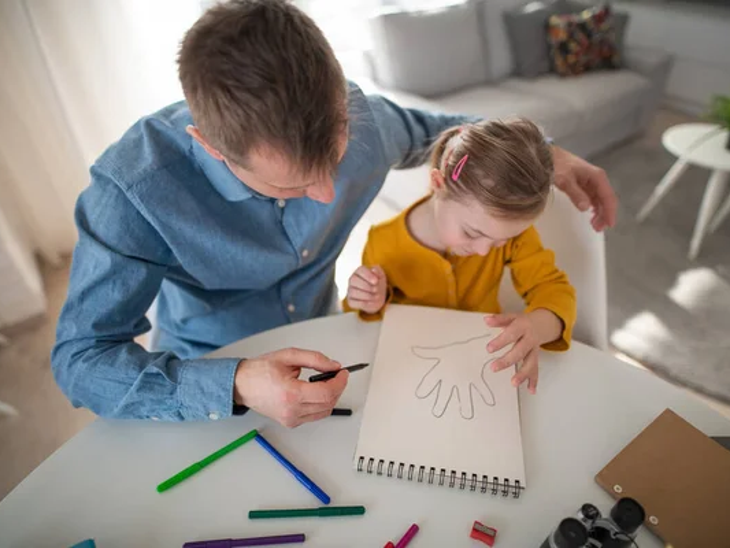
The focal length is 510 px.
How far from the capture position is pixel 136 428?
698 mm

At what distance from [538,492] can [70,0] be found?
6.56ft

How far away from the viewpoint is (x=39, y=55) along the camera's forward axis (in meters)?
1.75

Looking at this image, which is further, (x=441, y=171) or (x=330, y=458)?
(x=441, y=171)

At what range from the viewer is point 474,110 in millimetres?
2455

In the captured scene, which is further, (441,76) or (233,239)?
(441,76)

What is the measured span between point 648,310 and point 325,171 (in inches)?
69.1

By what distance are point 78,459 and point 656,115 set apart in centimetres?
380

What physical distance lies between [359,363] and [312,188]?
0.28 meters

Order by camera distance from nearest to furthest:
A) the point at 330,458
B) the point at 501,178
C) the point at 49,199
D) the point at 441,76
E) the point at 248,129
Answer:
the point at 248,129 < the point at 330,458 < the point at 501,178 < the point at 49,199 < the point at 441,76

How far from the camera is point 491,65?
9.22ft

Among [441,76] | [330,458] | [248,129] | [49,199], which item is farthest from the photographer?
[441,76]

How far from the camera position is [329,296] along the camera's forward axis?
1.15 meters

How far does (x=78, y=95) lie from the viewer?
1.86 meters

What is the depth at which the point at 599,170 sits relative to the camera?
99 cm

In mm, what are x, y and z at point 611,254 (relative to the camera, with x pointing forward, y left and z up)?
(2214, -1071, 86)

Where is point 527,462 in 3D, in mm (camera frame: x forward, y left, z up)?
(657, -210, -243)

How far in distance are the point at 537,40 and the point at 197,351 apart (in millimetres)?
2622

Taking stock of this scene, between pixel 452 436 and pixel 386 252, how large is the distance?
0.41m

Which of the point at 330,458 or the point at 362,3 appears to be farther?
the point at 362,3

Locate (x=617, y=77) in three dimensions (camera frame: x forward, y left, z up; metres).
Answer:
(2.79, -1.38, 1.08)

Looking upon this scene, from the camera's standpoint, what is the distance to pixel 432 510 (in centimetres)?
61

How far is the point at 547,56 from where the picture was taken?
2.85m
